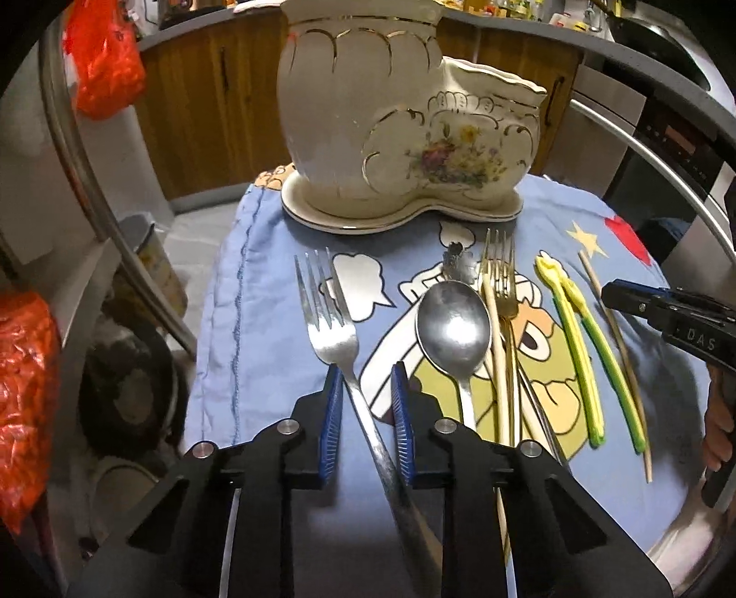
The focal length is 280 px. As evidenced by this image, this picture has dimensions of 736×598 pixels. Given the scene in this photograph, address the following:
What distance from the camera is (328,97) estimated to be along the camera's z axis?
0.329ft

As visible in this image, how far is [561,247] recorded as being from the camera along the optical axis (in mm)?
201

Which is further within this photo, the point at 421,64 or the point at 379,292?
the point at 379,292

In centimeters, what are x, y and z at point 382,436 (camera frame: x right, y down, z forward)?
(0.6, 5.8, 11.4)

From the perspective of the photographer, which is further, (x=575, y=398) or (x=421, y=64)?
(x=575, y=398)

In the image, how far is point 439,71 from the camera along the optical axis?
0.341ft

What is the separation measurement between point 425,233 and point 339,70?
4.81 inches

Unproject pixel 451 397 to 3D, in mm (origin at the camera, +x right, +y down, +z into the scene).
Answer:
(39, 44, 126)

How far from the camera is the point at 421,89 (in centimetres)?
10.2

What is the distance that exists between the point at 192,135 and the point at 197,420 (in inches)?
41.28

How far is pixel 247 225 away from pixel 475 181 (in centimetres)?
15.3

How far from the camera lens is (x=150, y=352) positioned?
469 millimetres

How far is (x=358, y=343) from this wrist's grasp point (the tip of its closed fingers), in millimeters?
19

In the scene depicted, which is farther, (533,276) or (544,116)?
(544,116)

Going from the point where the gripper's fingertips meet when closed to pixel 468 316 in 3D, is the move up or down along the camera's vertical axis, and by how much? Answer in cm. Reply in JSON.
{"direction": "up", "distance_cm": 2.8}

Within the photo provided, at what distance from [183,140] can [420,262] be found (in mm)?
1052

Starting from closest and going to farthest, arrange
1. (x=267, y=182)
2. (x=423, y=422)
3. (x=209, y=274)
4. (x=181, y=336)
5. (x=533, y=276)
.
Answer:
(x=423, y=422) → (x=533, y=276) → (x=267, y=182) → (x=181, y=336) → (x=209, y=274)

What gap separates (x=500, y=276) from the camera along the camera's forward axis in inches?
6.82

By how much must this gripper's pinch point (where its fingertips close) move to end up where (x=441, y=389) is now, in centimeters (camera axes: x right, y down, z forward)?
(3.5, 0.6, -0.2)

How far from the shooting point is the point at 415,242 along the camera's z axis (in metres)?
0.182

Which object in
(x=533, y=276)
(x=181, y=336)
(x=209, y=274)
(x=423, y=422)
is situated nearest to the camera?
(x=423, y=422)

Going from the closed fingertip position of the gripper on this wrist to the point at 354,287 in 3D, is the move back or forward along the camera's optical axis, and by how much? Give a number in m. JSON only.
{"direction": "forward", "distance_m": 0.029}

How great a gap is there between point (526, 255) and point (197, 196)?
1.191m

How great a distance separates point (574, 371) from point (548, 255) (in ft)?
0.332

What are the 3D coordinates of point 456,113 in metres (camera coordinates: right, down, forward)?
(0.047, -0.102, 0.122)

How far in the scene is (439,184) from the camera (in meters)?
0.167

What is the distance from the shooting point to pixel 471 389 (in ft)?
0.418
